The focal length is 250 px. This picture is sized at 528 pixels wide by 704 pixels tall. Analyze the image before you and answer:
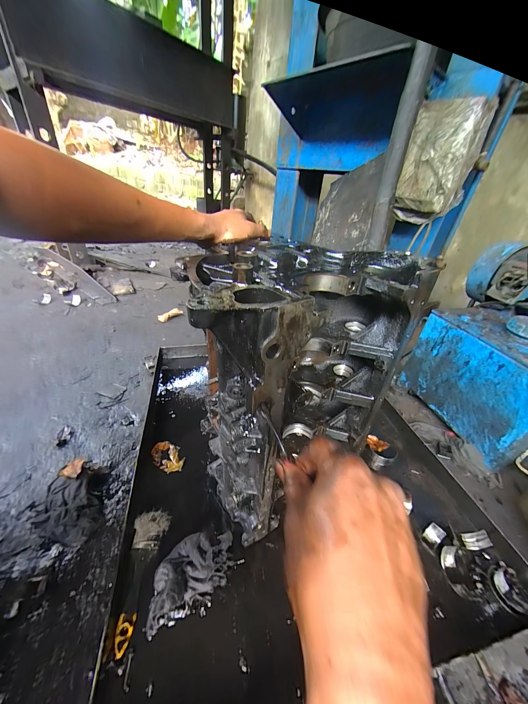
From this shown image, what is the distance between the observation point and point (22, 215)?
0.762ft

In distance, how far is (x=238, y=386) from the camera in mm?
313

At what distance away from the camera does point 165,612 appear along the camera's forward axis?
377 mm

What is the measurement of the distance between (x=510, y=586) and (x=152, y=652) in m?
0.61

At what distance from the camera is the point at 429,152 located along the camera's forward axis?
753mm

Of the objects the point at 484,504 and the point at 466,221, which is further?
the point at 466,221

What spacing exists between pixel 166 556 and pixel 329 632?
1.414ft

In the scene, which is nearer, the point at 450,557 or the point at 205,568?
the point at 205,568

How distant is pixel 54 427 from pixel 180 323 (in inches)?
25.05

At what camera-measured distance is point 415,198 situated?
0.83 m

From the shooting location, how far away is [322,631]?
0.10 meters

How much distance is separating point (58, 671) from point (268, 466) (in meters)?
0.39

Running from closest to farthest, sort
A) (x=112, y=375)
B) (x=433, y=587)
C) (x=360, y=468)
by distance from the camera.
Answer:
(x=360, y=468)
(x=433, y=587)
(x=112, y=375)

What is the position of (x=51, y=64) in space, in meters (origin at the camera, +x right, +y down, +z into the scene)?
(-0.998, -1.352, 1.193)

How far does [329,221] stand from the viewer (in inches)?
46.61

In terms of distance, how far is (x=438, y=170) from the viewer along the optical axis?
75.9cm

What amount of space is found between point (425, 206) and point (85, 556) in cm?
124.0

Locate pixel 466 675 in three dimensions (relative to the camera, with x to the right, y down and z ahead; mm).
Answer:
(297, 475, 373)

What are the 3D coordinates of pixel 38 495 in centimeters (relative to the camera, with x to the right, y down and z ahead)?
(-45.3, 28.8, 51.0)

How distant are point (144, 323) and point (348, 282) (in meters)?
1.02

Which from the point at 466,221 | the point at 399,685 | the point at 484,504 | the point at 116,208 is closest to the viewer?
the point at 399,685

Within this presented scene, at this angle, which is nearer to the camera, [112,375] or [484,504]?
[484,504]

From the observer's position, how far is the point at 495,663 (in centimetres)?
38.5
